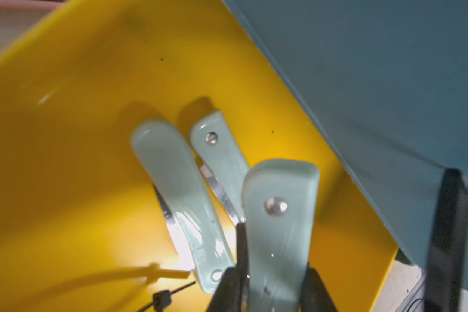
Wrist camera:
Input: Compared with panning right, does panning the camera left carry more or less chance of the open yellow drawer at column 51, row 167 blocking the middle of the view?
Output: more
Input: If the robot turns its camera a little to the right, does the open yellow drawer at column 51, row 167 move toward the middle of the view?
Output: no
